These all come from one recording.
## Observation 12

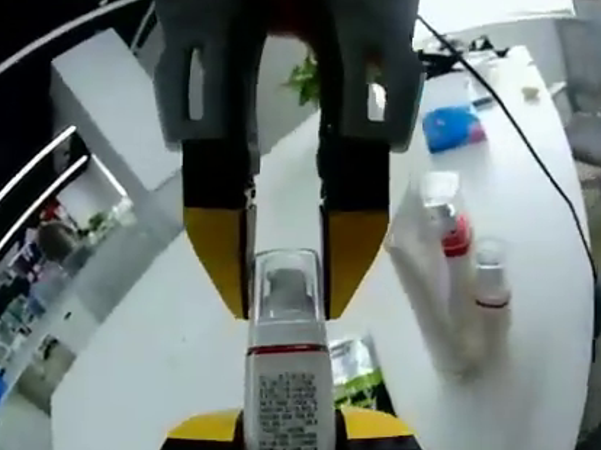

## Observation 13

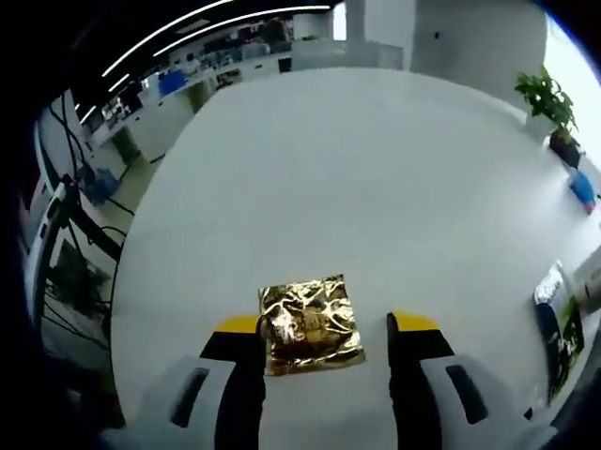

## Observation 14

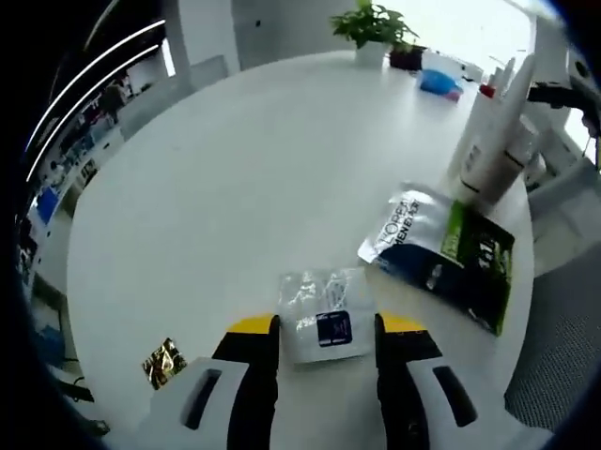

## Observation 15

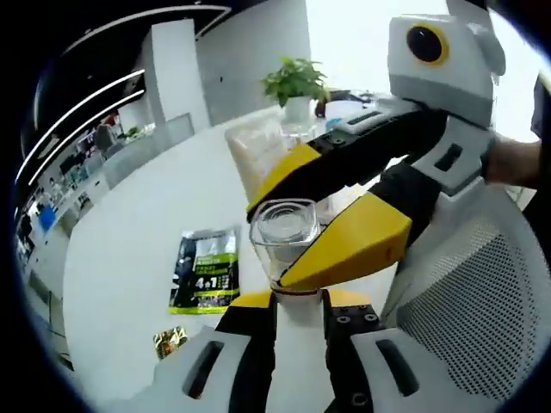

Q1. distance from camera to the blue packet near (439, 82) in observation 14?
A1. The camera is 38.8 centimeters from the blue packet near (439, 82) in observation 14.

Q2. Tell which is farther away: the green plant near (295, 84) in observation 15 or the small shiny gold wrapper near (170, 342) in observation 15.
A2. The farther one is the green plant.

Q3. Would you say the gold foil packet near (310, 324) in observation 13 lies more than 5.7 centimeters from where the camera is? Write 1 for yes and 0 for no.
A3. 1

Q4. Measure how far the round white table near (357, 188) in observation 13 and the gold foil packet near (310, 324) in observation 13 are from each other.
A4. Somewhere around 13.2 centimeters.

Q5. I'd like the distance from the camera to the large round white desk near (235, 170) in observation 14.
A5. It's 22.7 centimeters away.

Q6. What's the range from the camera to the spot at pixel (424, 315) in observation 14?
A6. The camera is 12.7 centimeters from the spot at pixel (424, 315) in observation 14.

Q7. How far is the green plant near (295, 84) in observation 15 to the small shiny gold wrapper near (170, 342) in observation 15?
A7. ~96.1 centimeters

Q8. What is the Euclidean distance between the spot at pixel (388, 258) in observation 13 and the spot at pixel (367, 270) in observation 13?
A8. They're about 2.0 centimeters apart.

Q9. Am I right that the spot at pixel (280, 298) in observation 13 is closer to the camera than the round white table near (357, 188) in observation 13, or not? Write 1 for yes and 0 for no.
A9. 1

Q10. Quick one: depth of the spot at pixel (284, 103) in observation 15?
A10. I'd say 77.0 centimeters.

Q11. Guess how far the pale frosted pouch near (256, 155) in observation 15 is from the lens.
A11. Close to 12.2 centimeters.

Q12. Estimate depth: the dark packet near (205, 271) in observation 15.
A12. Approximately 23.5 centimeters.

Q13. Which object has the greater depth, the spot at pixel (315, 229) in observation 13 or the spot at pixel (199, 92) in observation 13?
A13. The more distant is the spot at pixel (199, 92) in observation 13.

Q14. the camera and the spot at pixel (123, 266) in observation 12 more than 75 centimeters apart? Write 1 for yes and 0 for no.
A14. 1

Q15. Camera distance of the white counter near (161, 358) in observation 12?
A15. About 50.4 centimeters.

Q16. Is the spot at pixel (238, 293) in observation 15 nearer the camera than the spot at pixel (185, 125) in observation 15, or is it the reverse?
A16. The closer one is the spot at pixel (238, 293) in observation 15.

